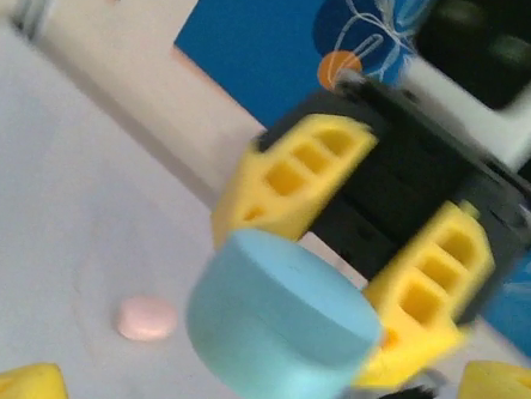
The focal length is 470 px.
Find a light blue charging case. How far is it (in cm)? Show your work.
Position in the image: (280, 326)
Endpoints: (204, 274), (354, 379)
Apparent size = √((354 - 204)² + (379 - 274)²) = 183 px
Actual size ≈ 3.6 cm
Depth = focal length × actual size / apparent size = 470 × 3.6 / 183 = 9.2 cm
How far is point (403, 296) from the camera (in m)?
0.131
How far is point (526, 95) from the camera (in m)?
0.134
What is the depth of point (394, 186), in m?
0.174
